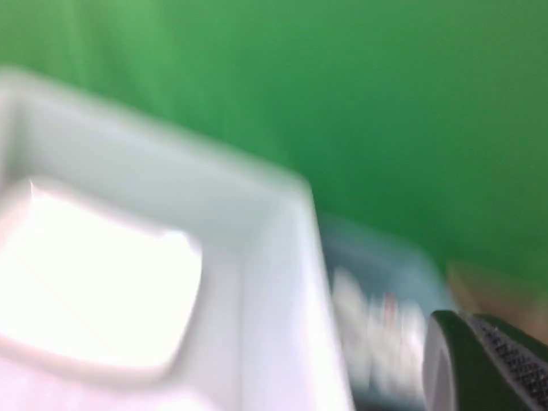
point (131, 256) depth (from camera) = 564mm
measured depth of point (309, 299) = 459mm
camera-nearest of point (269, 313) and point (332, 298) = point (269, 313)
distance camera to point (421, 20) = 591mm
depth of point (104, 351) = 461mm
